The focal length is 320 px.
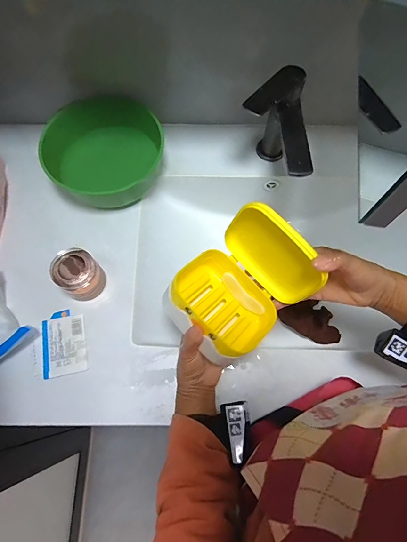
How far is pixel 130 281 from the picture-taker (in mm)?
517

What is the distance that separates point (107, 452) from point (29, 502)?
0.340 meters

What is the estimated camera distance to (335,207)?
60.2cm

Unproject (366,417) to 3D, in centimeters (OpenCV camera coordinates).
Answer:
(12.5, 11.2, 24.2)

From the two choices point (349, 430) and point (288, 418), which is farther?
point (288, 418)

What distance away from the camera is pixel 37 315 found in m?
0.482

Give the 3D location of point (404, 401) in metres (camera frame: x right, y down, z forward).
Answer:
(0.156, 0.101, 0.245)

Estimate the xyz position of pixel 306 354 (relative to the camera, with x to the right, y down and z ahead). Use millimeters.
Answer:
(159, 129, 484)

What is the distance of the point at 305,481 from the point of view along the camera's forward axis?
208 mm

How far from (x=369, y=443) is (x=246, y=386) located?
0.246 m

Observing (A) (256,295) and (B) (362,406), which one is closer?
(B) (362,406)

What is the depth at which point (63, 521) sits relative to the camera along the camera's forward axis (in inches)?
39.50

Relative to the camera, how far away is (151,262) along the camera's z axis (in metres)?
0.549

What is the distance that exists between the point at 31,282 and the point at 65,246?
0.077 m

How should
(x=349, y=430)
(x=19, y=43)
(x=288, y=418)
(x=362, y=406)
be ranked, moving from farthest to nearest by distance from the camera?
(x=19, y=43) > (x=288, y=418) > (x=362, y=406) > (x=349, y=430)

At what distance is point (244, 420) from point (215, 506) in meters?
0.093

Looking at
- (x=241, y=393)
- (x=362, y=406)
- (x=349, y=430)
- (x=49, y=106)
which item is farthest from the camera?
(x=49, y=106)

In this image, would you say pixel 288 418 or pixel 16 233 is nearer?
pixel 288 418

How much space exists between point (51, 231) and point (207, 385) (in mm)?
358

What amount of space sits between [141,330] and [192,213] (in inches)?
10.00

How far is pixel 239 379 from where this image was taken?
456mm

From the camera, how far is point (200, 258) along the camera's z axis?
0.407 metres

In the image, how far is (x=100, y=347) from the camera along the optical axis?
475 mm
